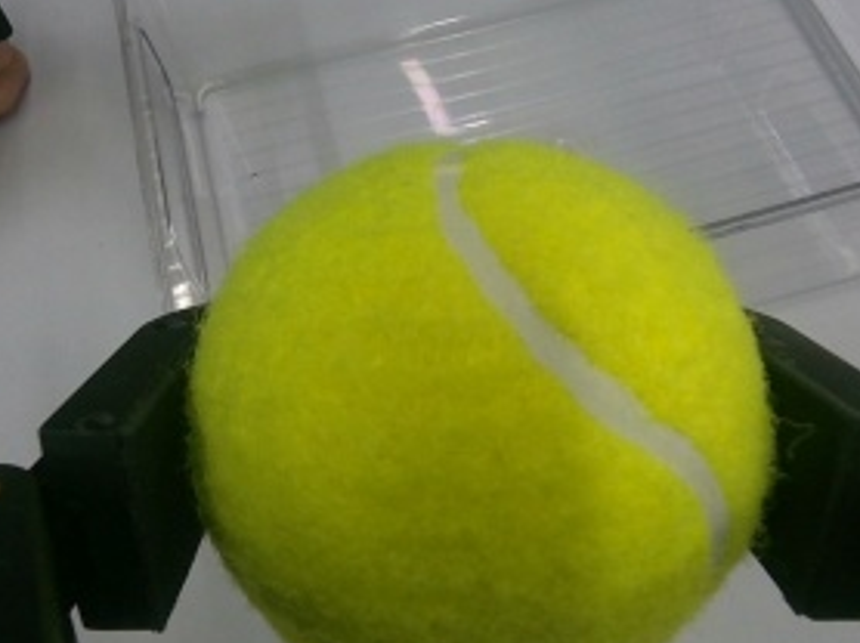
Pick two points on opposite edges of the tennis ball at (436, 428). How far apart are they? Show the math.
Real size ≈ 6.3 cm
Edges: (199, 428), (768, 428)
Size in the image = 768 - 199 = 569 px
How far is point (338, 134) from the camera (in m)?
0.261
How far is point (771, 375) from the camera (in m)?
0.083
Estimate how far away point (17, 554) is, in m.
0.061
